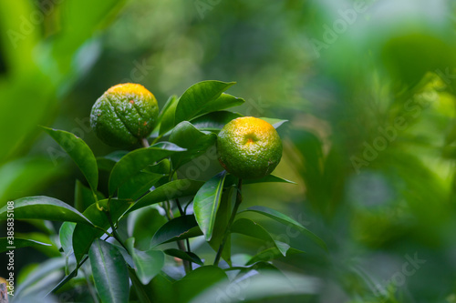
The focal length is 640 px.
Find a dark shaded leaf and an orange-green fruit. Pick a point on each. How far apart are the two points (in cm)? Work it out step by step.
Dark shaded leaf: at (287, 222), depth ≈ 46.2 cm
Orange-green fruit: at (124, 115), depth ≈ 50.0 cm
Difference across the image ≈ 14.8 cm
Depth difference = 50.0 - 46.2 = 3.8 cm
Total distance = sqrt(difference across the image^2 + depth difference^2) = sqrt(14.8^2 + 3.8^2) = 15.3 cm
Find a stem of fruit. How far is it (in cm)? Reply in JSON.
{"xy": [230, 222], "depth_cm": 47.7}
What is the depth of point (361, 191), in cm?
37.9
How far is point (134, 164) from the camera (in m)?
0.43
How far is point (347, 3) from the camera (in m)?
0.33
